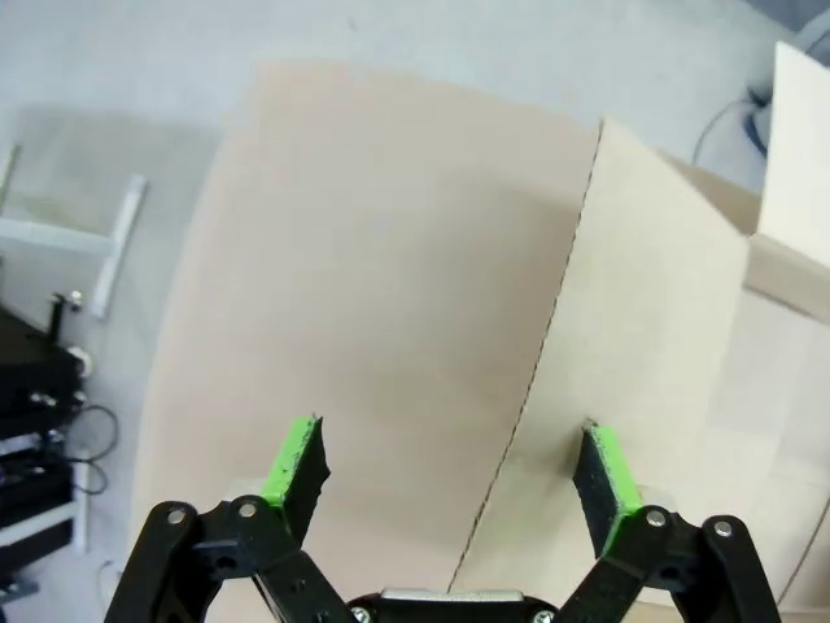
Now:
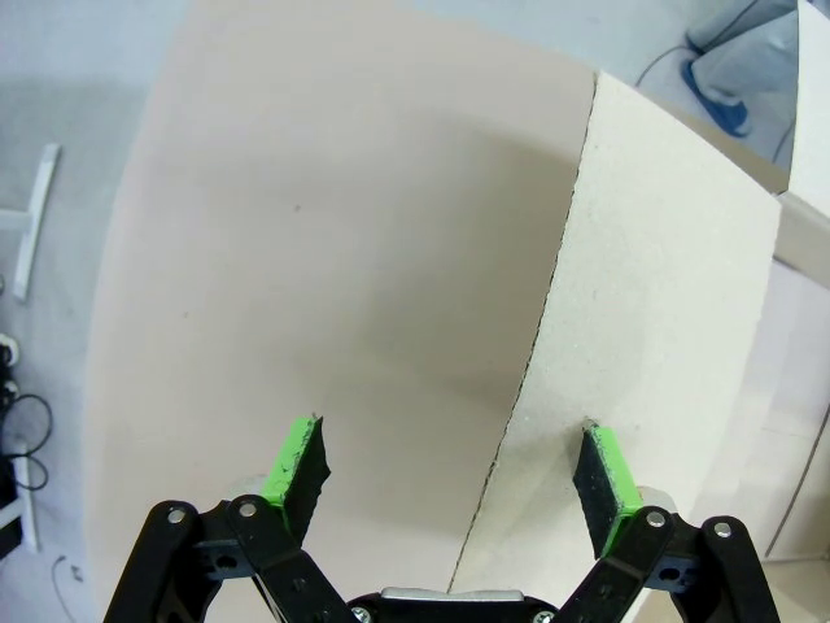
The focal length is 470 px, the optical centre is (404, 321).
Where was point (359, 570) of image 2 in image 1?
[363, 575]
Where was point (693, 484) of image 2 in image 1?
hidden
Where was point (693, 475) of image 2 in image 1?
hidden
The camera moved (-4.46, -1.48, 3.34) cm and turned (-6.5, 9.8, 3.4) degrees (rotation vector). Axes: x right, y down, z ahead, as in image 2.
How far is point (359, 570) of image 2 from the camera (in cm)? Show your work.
In image 1: (363, 575)
Lens distortion: too large to triangulate
Estimated depth ≈ 29.3 cm
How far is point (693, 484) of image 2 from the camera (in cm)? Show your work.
In image 1: hidden, so can't triangulate
Estimated depth ≈ 15.8 cm
